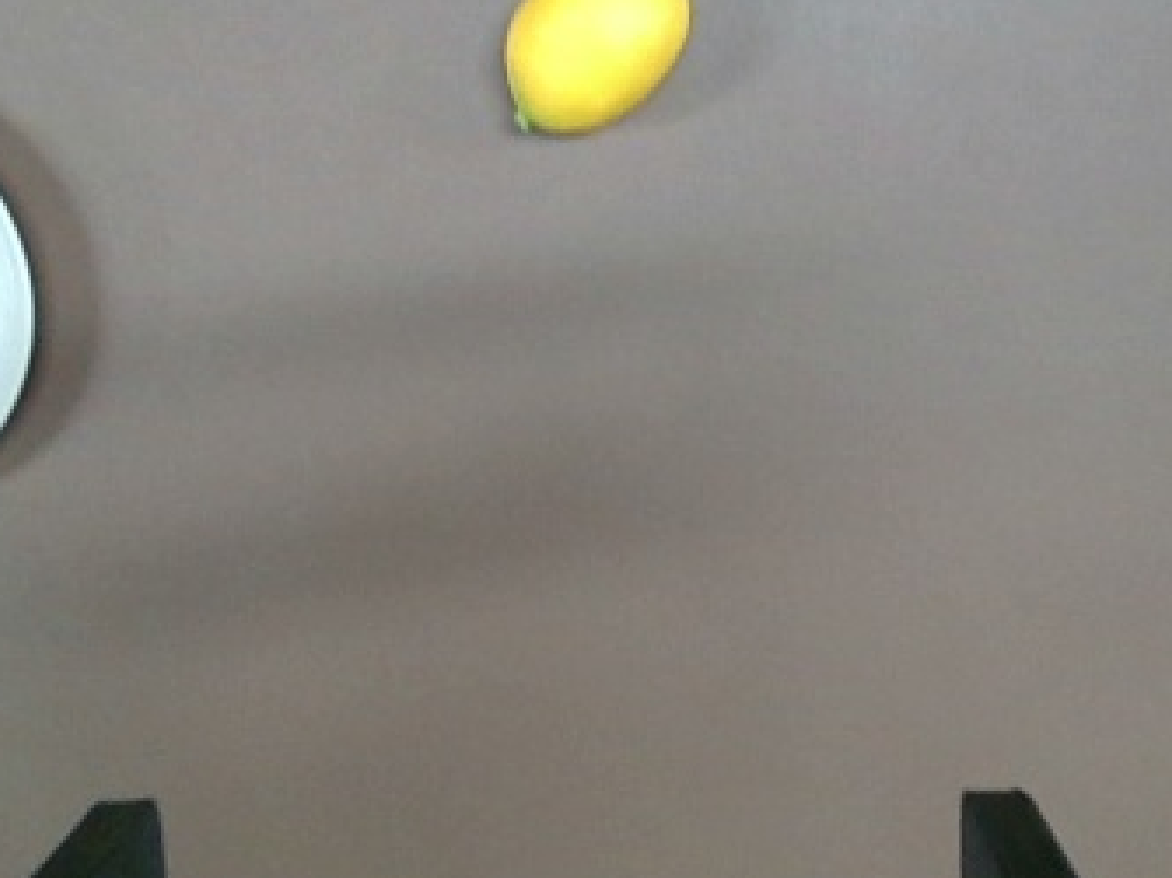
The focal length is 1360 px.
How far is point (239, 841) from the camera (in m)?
0.650
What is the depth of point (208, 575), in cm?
62.4
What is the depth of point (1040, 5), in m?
0.572
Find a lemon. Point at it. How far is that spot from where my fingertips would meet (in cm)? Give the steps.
Where the fingertips would meet: at (566, 813), depth ≈ 16.4 cm
Lemon: at (596, 33), depth ≈ 52.5 cm
Ahead = object depth − fingertip depth = 52.5 − 16.4 = 36.1 cm
Right of the fingertips ≈ -1.2 cm
Down from the fingertips ≈ -17.1 cm
Total distance = √(ahead² + right² + down²) = √(36.1² + (-1.2)² + (-17.1)²) = 40.0 cm
